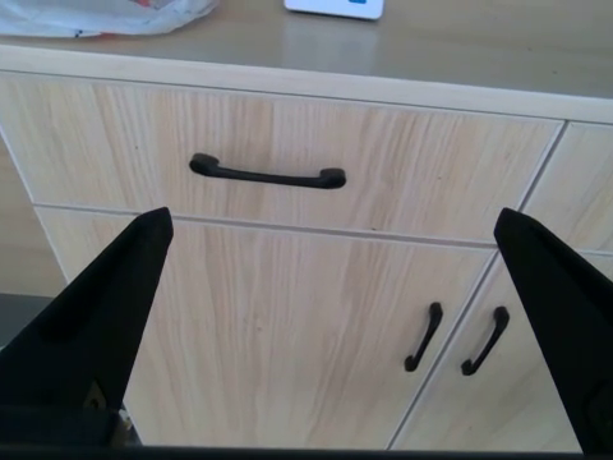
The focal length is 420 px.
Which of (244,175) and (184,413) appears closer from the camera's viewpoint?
(244,175)

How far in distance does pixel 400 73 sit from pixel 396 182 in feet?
0.30

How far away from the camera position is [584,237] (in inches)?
16.06

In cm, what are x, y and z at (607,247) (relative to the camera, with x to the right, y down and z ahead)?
(29.7, 1.7, 41.6)

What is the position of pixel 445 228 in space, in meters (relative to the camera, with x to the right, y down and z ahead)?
(0.133, -0.001, 0.406)

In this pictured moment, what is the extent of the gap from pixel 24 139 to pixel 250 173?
0.650ft

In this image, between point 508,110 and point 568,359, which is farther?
point 508,110

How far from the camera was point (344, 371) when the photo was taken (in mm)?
579

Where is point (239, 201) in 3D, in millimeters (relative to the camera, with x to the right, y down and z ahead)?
(-61, -26, 395)

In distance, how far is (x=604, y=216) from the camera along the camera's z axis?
15.43 inches

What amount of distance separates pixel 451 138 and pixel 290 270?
0.680 feet

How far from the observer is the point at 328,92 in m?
0.32

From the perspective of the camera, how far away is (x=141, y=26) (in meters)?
0.32

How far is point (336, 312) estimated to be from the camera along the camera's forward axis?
1.626ft

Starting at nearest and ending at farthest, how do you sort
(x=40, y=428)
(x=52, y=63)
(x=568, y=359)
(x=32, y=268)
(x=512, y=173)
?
(x=40, y=428), (x=568, y=359), (x=52, y=63), (x=512, y=173), (x=32, y=268)

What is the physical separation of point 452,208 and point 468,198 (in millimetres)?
16

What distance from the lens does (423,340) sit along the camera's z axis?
499 millimetres

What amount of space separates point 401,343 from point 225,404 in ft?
1.00

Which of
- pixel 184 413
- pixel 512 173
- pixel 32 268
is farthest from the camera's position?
pixel 32 268

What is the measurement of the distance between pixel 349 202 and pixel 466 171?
104mm

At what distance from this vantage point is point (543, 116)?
0.33 meters

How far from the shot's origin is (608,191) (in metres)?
0.37

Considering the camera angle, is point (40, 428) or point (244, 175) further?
point (244, 175)
